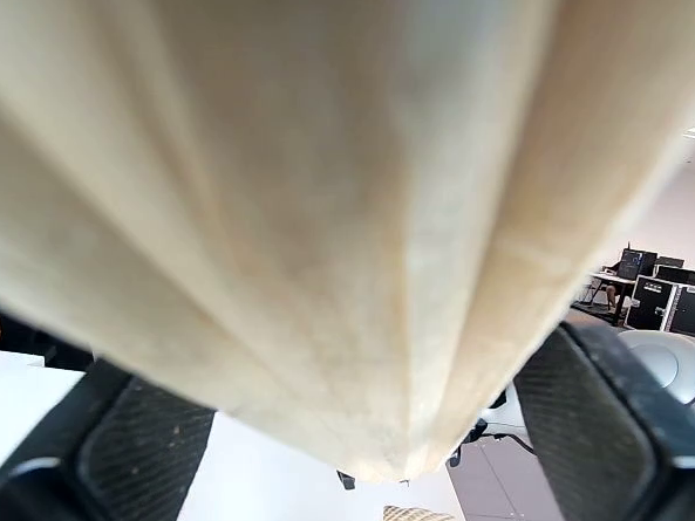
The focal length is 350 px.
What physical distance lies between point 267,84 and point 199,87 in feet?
0.049

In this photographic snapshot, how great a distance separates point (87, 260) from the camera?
0.079m

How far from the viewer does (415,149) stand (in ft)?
0.224

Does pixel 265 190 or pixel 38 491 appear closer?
pixel 38 491

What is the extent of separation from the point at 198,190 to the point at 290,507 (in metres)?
0.482

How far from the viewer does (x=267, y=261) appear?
0.230ft

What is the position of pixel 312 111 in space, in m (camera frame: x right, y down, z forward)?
(-0.007, -0.029, 0.071)

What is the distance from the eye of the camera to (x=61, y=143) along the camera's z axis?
8.3 centimetres

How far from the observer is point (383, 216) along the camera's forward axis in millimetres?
68

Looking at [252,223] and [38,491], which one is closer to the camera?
[38,491]

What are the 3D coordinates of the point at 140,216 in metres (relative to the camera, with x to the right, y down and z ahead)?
(-0.043, -0.009, 0.075)

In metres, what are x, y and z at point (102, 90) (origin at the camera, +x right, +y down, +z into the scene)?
(-0.055, -0.038, 0.083)

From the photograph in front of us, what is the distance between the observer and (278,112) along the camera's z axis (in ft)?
0.238

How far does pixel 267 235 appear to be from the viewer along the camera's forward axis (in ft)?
0.232

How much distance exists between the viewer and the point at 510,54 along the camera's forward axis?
2.76 inches

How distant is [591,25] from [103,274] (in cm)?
11.1

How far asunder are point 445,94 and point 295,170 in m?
0.032

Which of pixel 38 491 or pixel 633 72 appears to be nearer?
pixel 38 491

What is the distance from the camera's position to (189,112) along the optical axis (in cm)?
7.7

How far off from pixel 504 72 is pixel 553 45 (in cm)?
1.2

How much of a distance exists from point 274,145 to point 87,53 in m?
0.052
